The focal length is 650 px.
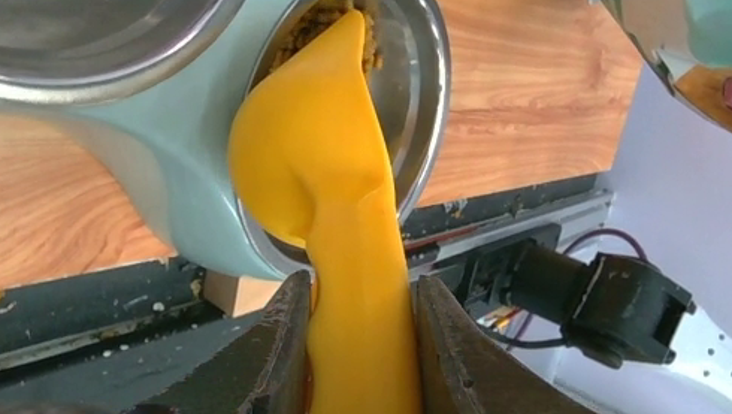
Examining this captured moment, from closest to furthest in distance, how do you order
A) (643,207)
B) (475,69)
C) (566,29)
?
(475,69), (566,29), (643,207)

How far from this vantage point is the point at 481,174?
19.96 inches

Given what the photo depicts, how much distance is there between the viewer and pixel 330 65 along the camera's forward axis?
0.641 feet

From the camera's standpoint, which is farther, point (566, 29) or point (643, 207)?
point (643, 207)

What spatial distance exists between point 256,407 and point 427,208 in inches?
15.73

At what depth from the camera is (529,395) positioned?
0.081 meters

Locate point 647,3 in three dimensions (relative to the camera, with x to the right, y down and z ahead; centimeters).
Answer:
(17.1, -12.4, 39.0)

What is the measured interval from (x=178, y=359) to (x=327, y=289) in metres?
0.195

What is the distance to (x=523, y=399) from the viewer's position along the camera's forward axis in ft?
0.260

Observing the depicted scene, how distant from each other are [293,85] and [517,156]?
1.278ft

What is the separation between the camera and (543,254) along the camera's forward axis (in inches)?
23.18

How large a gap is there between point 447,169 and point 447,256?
78 mm

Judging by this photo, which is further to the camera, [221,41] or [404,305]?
[221,41]

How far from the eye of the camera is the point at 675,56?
0.386 metres

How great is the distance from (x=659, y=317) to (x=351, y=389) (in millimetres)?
478

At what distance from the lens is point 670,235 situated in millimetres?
822

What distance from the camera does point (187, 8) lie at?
18.8 cm

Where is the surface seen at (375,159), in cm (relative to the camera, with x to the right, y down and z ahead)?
(0.3, -1.3, 17.2)

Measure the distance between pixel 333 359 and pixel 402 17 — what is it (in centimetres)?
19.9

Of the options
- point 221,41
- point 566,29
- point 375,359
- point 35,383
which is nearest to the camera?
point 375,359

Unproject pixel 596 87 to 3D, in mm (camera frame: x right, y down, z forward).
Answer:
(233, -121, 650)

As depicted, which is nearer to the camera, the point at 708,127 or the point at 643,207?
the point at 708,127

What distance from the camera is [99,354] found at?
269 millimetres
